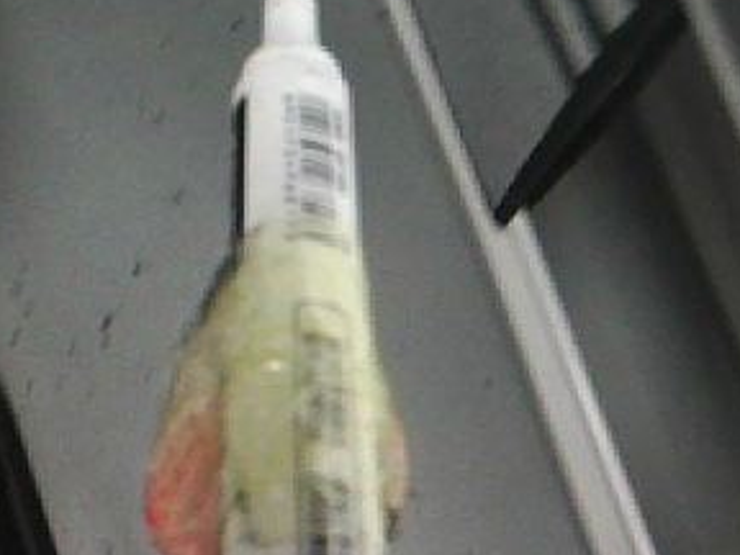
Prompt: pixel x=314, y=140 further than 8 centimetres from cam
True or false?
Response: True.

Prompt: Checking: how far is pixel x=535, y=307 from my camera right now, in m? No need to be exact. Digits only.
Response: 0.68

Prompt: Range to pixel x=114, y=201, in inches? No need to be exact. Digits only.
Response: 44

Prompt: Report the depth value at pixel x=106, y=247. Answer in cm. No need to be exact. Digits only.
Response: 110

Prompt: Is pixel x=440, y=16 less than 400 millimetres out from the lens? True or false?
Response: False.

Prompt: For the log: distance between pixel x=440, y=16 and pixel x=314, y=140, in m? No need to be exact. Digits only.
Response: 0.53

